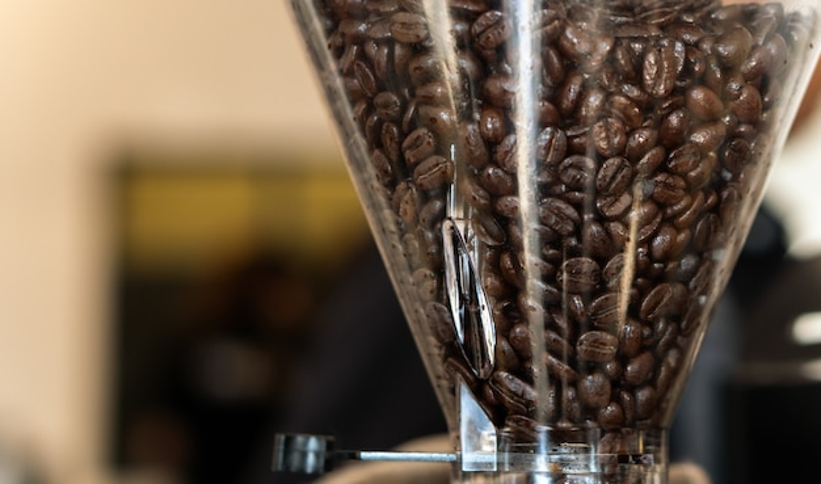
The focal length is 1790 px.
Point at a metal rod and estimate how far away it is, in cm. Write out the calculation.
Pixel: (395, 455)
Edge pixels: (332, 454), (457, 458)
Size in pixels = √((457 - 332)² + (458 - 454)²) = 125 px
True size ≈ 2.9 cm
Distance = focal length · true size / size in pixels = 1790 · 2.9 / 125 = 41.5 cm
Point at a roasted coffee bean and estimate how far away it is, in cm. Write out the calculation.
Pixel: (659, 70)
Edge pixels: (657, 97), (661, 45)
Size in pixels = √((661 - 657)² + (97 - 45)²) = 52 px
True size ≈ 1.2 cm
Distance = focal length · true size / size in pixels = 1790 · 1.2 / 52 = 41.3 cm
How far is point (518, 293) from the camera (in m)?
0.409
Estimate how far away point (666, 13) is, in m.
0.392
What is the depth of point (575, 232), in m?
0.403
